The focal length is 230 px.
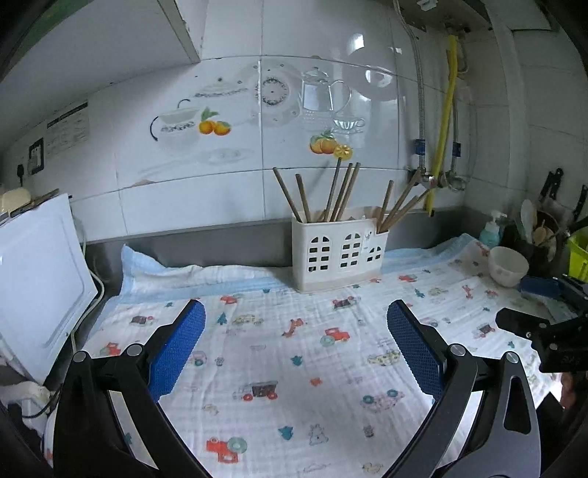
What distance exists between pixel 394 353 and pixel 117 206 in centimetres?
59.8

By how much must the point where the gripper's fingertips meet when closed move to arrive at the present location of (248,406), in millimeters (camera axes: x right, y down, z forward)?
(-56, 163, 77)

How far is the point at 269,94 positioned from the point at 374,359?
0.49 metres

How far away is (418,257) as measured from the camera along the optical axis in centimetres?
53.5

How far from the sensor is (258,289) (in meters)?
0.43

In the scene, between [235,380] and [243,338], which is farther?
[243,338]

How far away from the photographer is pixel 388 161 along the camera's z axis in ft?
1.62

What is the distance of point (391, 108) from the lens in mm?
446

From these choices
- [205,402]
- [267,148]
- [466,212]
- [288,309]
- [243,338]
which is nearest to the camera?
[205,402]

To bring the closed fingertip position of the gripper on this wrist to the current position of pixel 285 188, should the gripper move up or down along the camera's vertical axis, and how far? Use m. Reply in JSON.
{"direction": "up", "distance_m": 0.113}

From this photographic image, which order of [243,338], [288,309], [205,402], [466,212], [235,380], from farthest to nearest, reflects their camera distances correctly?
[466,212], [288,309], [243,338], [235,380], [205,402]

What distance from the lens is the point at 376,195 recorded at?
0.52 meters

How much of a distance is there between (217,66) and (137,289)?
501 millimetres

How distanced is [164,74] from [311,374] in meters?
0.58

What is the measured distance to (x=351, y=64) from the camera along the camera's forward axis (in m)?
0.39

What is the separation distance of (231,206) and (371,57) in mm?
481

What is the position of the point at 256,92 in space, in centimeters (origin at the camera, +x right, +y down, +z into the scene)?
(-7.8, -28.6, 37.5)

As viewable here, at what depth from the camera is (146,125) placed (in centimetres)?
34.1

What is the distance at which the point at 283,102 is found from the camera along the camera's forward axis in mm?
396

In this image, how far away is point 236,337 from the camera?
315 millimetres

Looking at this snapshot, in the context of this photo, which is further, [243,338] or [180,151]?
[180,151]

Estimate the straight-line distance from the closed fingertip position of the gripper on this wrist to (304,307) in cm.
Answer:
26.9

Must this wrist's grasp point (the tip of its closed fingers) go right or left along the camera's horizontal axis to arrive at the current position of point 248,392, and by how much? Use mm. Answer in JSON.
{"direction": "left", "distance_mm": 58}

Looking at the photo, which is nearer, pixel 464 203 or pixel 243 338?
pixel 243 338

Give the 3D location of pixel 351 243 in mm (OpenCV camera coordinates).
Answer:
(101, 10, 401)

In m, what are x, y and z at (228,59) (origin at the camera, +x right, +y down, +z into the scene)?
(-0.135, -0.356, 0.332)

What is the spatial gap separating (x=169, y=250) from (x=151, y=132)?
25.4cm
